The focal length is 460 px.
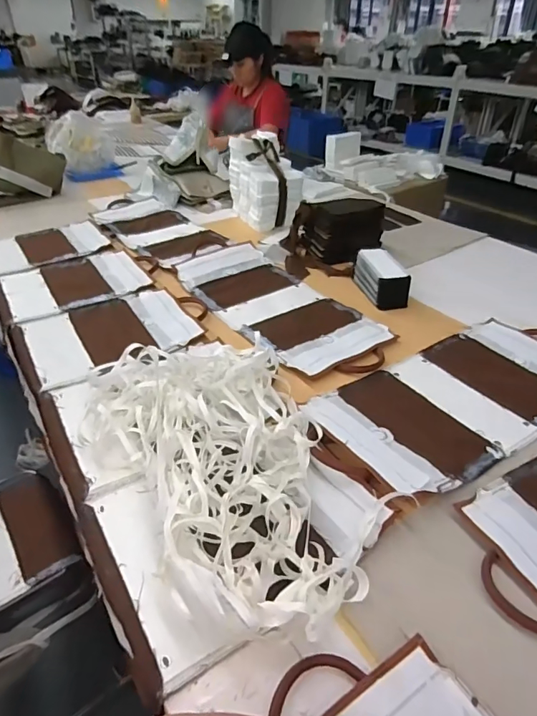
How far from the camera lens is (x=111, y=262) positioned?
116.8 centimetres

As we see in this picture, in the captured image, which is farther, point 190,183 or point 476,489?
point 190,183

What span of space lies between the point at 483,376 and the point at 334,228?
52.3 cm

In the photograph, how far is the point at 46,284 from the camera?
42.29 inches

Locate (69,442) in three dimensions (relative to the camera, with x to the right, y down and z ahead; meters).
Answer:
(-0.289, 0.123, 0.665)

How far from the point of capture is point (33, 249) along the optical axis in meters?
1.25

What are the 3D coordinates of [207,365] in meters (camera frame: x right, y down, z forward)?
(-0.095, 0.012, 0.713)

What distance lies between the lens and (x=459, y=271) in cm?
118.2

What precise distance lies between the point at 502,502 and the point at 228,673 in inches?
15.23

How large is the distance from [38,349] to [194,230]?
0.69 m

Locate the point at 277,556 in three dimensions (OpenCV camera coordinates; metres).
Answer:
(0.010, 0.214, 0.494)

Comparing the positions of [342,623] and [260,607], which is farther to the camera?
[342,623]

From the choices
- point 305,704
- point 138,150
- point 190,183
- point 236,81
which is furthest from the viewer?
point 138,150

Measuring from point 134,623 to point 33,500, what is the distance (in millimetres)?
577

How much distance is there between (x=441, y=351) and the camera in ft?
2.88

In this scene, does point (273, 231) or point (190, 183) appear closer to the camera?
point (273, 231)

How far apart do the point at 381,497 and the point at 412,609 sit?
0.412ft

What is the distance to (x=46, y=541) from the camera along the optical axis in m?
0.85

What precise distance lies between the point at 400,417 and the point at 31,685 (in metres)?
1.01

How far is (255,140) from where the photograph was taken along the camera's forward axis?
1.36 m

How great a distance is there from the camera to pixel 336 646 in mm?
447

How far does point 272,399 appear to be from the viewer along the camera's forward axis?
0.72 m

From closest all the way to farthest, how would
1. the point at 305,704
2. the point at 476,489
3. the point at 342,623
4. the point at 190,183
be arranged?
the point at 305,704 → the point at 342,623 → the point at 476,489 → the point at 190,183
